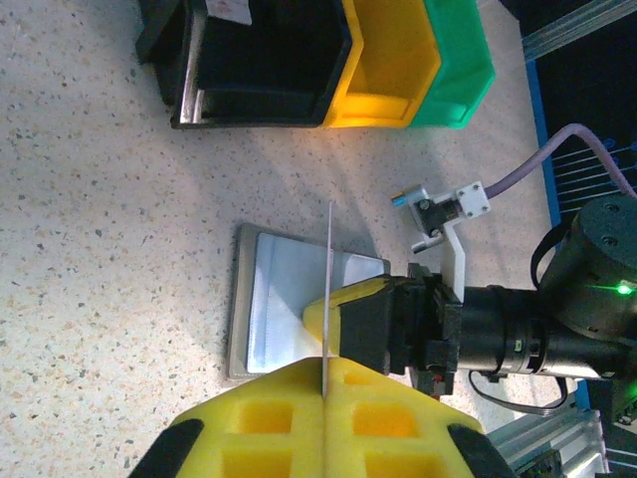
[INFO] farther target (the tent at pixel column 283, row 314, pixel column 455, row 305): the tent at pixel column 283, row 314
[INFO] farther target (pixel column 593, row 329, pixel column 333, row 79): pixel column 333, row 79
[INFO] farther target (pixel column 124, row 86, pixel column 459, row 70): pixel column 459, row 70
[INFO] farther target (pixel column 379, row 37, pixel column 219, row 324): pixel column 379, row 37
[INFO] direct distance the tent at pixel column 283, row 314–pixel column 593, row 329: 18.8 centimeters
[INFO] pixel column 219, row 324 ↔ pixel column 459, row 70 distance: 39.0 centimeters
